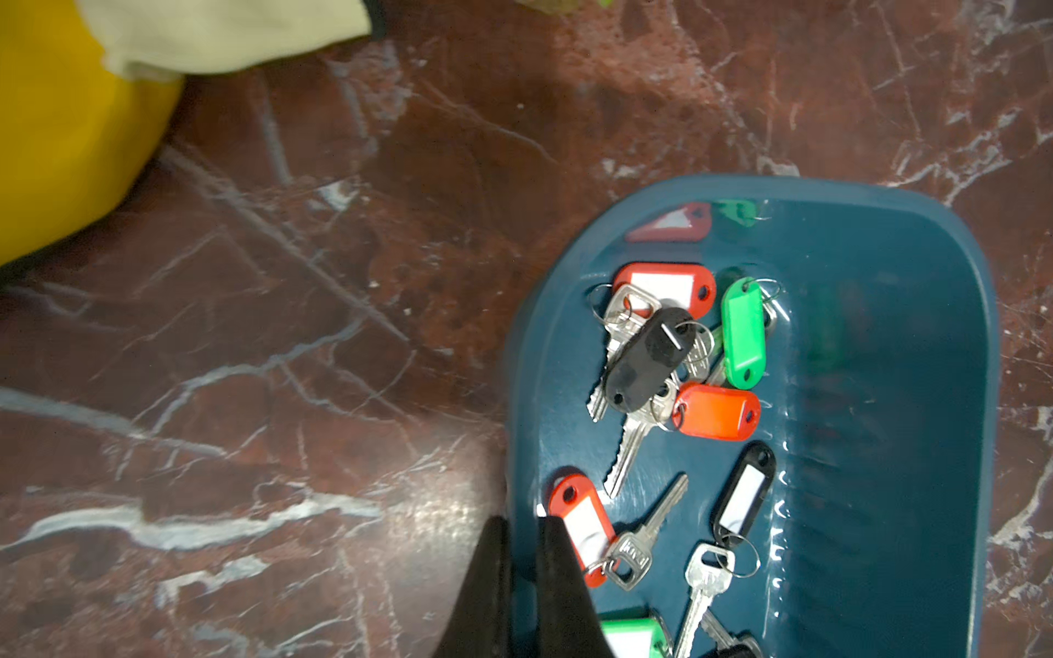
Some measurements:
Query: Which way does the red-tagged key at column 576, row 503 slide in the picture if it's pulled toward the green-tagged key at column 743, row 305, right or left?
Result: right
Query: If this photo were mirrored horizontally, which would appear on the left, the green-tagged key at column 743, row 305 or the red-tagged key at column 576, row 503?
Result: the green-tagged key
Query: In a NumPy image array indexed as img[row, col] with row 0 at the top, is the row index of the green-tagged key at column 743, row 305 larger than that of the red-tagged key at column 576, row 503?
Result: no
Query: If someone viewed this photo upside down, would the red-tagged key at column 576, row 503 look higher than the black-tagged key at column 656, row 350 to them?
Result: yes
